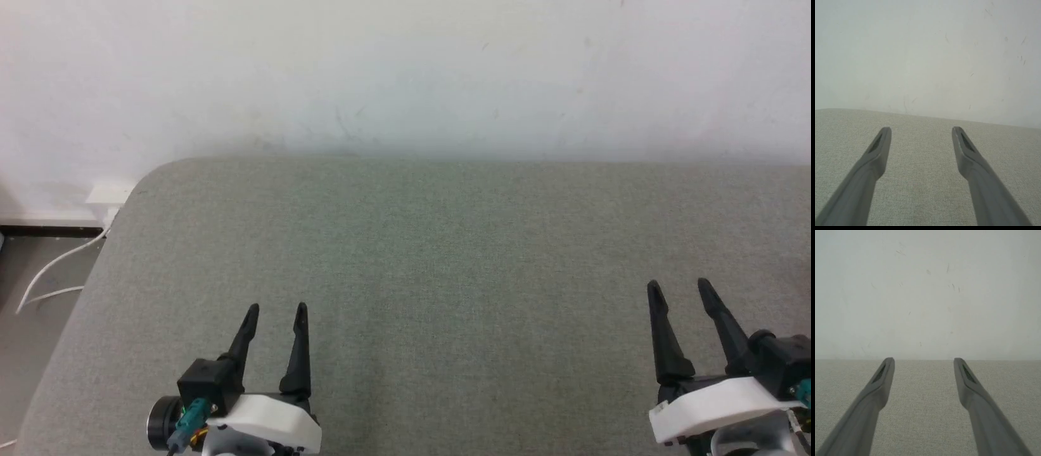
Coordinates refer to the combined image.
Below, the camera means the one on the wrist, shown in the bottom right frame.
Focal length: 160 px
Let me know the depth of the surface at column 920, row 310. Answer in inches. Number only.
22.0

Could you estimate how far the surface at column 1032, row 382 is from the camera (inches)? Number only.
13.8

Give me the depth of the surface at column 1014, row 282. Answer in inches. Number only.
18.6

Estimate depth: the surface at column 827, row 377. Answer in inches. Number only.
16.6

